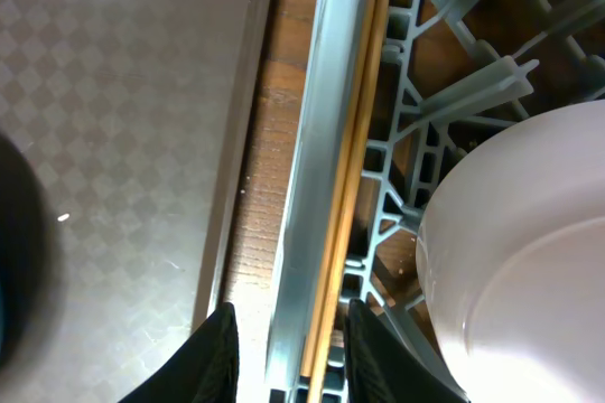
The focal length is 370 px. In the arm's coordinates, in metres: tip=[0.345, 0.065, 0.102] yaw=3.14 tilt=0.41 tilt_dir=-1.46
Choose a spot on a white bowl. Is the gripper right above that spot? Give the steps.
White bowl: at (536, 258)
Going straight down, the gripper lands at: (286, 314)
Error right in the picture ≈ 0.064 m
Error up in the picture ≈ 0.021 m
Picture right, in the arm's axes = (cos(yaw), sin(yaw)) = (cos(3.14), sin(3.14)) = (-1.000, 0.002)
Picture up, in the arm's axes = (-sin(yaw), cos(yaw)) = (-0.002, -1.000)
Move = error right * picture right + error up * picture up = 0.064 * (-1.000, 0.002) + 0.021 * (-0.002, -1.000) = (-0.064, -0.021) m
New position = tip + move = (0.345, 0.065) + (-0.064, -0.021) = (0.281, 0.044) m
Length of the move = sqrt((-0.064)^2 + (-0.021)^2) = 0.067 m
Lined up (within 0.02 m)? 0.067 >= 0.02, so no
